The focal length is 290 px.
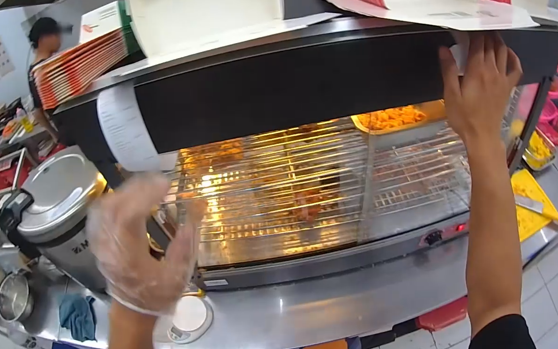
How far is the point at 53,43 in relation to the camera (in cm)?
126.7

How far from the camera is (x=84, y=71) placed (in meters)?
0.288

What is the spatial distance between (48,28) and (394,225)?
205.7 centimetres

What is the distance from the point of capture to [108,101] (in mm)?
302

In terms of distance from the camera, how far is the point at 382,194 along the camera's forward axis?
749 millimetres

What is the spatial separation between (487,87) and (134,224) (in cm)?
38.8

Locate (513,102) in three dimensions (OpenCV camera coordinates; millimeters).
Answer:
(556, -147, 493)

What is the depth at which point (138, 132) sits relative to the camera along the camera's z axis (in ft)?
1.032

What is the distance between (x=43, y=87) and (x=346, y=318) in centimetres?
86.8

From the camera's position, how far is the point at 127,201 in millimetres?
196

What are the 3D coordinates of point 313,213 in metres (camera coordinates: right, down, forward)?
(0.089, 0.100, 0.732)

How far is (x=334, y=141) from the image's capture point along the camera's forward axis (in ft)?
2.179

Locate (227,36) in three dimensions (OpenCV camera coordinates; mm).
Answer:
(-61, -164, 311)

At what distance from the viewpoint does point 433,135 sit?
56.8 cm

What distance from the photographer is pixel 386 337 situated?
118.9 cm
